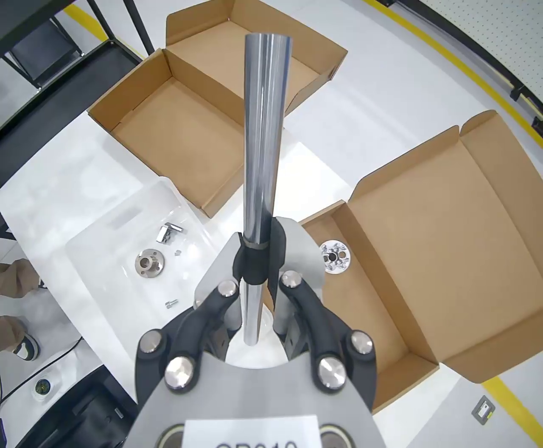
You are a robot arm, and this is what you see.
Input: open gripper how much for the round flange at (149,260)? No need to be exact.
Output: Looks like 2 inches.
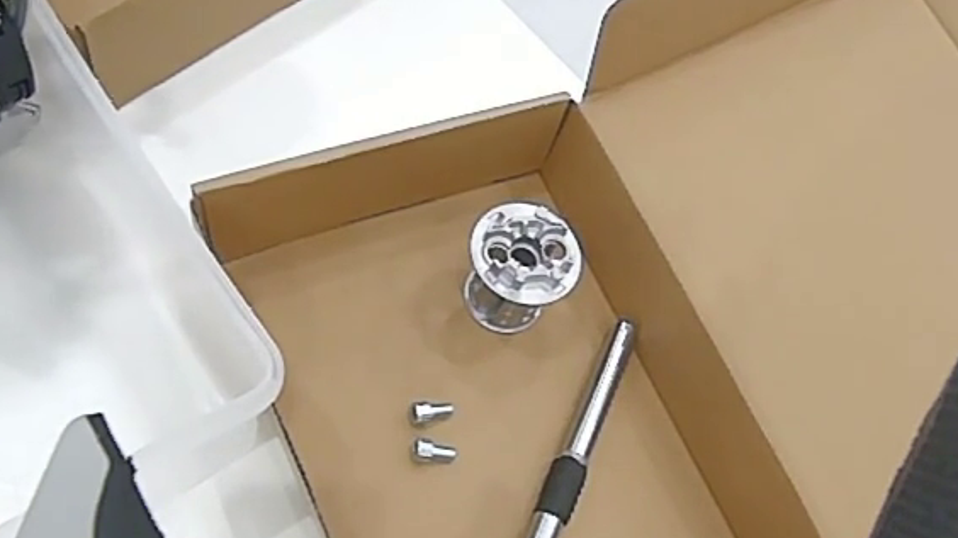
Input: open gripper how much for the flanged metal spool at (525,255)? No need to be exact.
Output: Looks like 3 inches.
